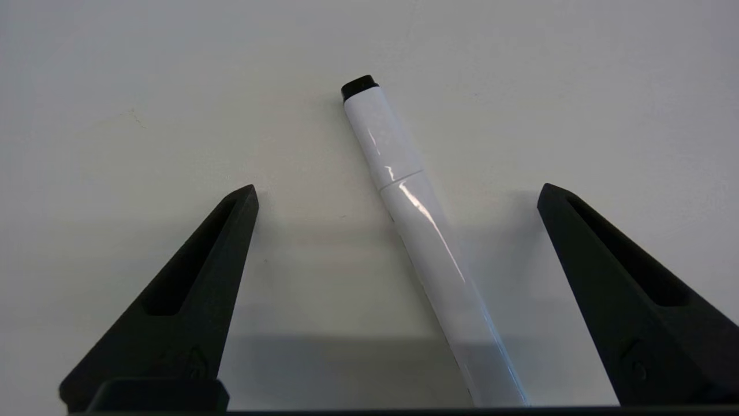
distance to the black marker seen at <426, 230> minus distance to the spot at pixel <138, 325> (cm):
4.9
